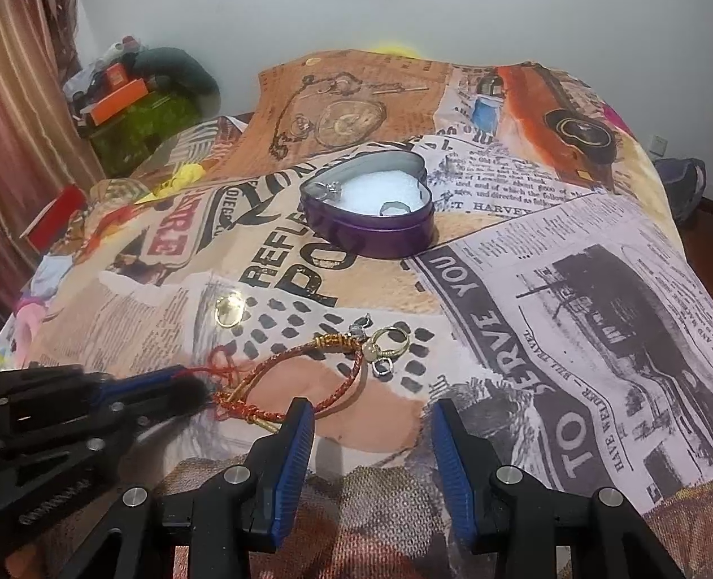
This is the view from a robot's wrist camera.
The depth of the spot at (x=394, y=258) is 23.3 centimeters.
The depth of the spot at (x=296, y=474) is 8.4 centimeters.
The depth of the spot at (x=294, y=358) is 17.3 centimeters.
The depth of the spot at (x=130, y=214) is 36.1 centimeters.
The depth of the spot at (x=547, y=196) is 25.8 centimeters.
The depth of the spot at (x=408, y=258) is 23.4 centimeters.
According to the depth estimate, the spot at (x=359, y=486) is 11.4 centimeters from the camera.
